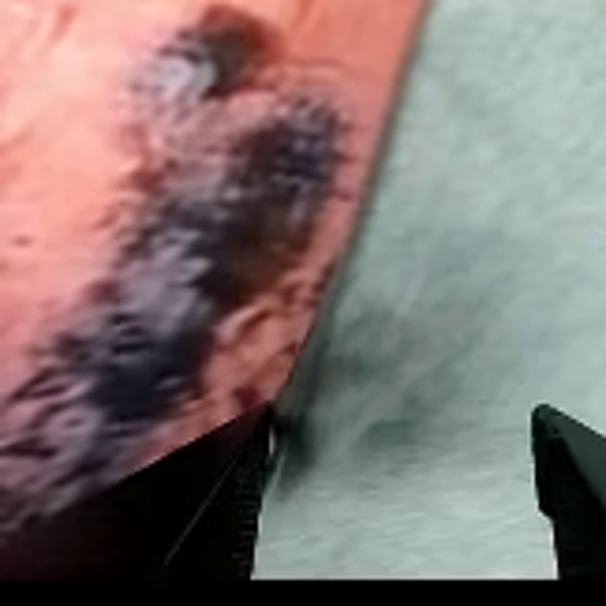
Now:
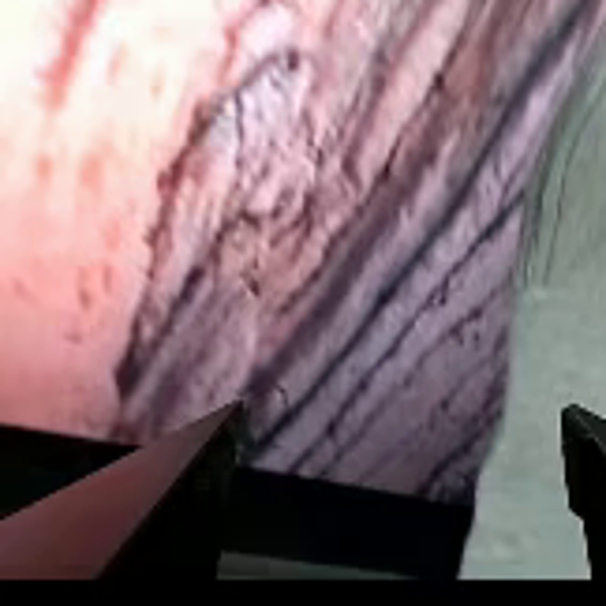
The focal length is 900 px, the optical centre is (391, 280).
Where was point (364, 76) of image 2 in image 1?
moved
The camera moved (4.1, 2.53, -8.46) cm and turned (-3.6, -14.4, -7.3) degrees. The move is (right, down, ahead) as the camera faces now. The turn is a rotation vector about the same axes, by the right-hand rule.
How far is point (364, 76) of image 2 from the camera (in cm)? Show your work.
Match in image 1: it moved, so can't triangulate
Estimated depth: about 24.9 cm
